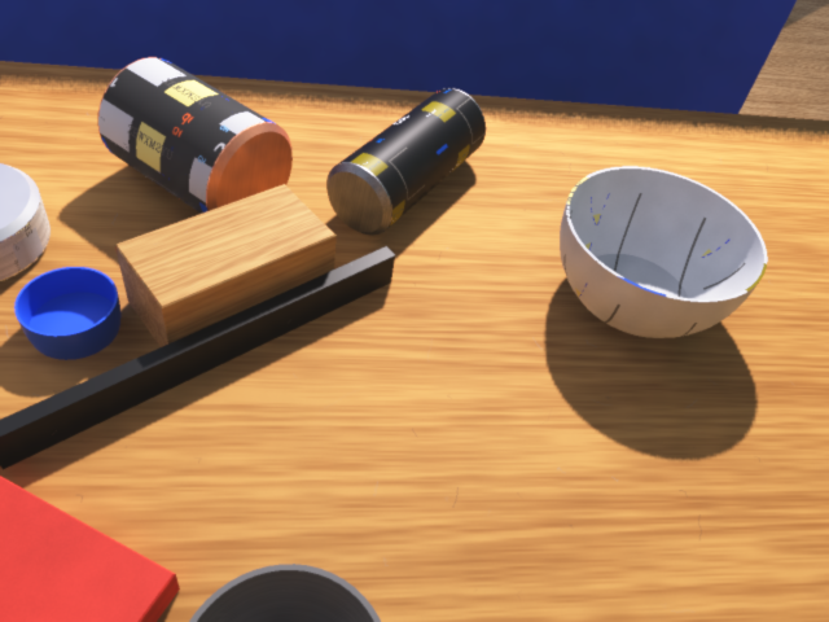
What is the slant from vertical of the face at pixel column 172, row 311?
Approx. 1°

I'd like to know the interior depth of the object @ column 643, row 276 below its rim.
Approx. 5.6 centimeters

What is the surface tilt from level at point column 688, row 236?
Approx. 65°

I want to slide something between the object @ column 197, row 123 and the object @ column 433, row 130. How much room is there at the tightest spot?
Approx. 2.5 centimeters

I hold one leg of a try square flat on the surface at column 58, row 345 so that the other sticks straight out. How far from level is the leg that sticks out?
Approx. 4°

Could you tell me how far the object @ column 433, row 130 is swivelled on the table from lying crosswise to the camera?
Approx. 57°

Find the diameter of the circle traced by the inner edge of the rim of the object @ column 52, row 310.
Approx. 4.9 centimeters

